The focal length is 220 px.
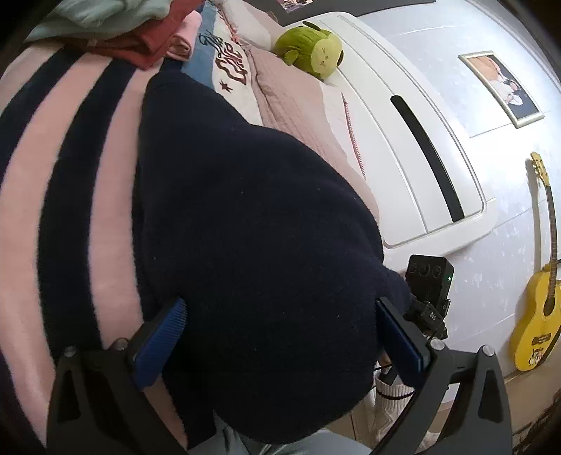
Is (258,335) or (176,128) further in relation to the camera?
(176,128)

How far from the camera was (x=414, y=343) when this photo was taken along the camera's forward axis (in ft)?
0.221

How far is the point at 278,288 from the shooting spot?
0.304 feet

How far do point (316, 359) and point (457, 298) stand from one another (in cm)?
87.9

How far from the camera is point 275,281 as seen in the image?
0.307 ft

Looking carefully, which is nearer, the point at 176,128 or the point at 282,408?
the point at 282,408

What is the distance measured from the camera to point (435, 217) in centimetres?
56.3

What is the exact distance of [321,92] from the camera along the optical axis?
0.581 m

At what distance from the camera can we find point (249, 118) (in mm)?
337

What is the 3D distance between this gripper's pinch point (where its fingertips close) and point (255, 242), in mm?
45

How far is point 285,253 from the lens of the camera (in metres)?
0.098

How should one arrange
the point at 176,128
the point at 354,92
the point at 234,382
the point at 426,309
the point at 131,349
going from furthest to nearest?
the point at 354,92 → the point at 426,309 → the point at 176,128 → the point at 234,382 → the point at 131,349

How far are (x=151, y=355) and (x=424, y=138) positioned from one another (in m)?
0.865

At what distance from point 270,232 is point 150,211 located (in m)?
0.077

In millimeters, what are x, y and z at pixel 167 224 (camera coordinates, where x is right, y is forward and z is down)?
(-64, 111, -6)

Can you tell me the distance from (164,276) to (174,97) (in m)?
0.144

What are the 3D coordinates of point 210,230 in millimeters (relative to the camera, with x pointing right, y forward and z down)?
(-35, 104, -3)

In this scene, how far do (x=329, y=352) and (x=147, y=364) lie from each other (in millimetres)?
77

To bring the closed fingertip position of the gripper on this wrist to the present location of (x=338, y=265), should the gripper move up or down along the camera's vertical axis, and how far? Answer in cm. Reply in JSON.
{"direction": "up", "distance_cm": 2.1}

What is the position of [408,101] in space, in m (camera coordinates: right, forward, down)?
(0.504, 0.602, -0.524)

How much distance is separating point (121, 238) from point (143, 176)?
46mm

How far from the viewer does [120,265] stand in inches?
3.97

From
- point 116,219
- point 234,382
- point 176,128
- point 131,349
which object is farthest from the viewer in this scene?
point 176,128

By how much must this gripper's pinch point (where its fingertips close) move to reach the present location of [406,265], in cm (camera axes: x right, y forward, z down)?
(40.7, 46.4, 5.9)

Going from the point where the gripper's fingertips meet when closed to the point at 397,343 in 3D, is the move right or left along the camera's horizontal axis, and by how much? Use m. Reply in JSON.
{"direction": "right", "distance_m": 0.053}

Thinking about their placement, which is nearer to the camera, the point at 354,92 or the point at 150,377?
the point at 150,377

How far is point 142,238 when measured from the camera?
11.8 centimetres
